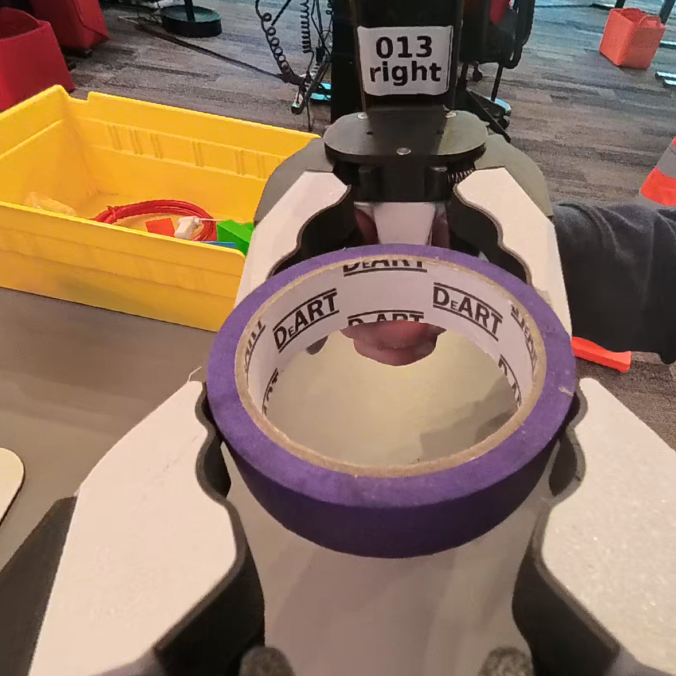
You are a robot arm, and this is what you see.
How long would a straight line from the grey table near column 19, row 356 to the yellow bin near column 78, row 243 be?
11.0 cm

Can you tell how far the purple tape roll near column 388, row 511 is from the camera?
8.8 cm

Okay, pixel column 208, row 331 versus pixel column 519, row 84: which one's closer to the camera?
pixel column 208, row 331

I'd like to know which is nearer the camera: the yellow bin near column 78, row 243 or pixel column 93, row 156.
the yellow bin near column 78, row 243

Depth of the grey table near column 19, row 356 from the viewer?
42.1 cm

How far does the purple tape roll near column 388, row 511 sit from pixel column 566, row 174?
268.2 cm

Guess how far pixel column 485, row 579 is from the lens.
27.7 cm

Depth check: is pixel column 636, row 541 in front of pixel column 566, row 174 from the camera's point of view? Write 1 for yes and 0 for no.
1

